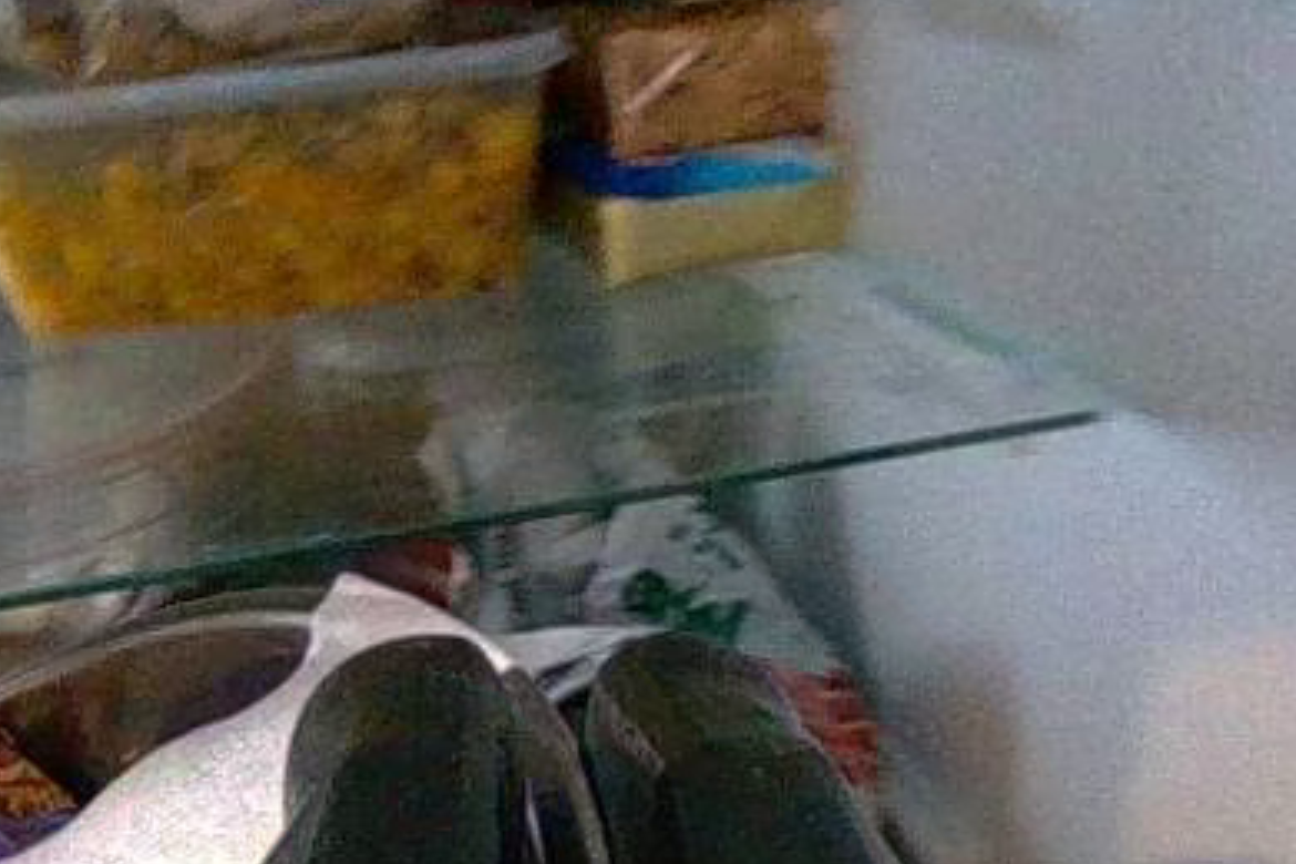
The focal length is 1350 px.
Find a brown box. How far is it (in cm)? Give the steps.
Pixel: (729, 71)
Opposite edges: (566, 86), (827, 68)
Size in the image = √((827 − 566)² + (86 − 68)²) = 262 px
True size ≈ 6.7 cm
Distance = focal length × true size ÷ size in the image = 1350 × 6.7 ÷ 262 = 34.5 cm
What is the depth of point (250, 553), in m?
0.254
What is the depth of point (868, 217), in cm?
33.7
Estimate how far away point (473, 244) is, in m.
0.350
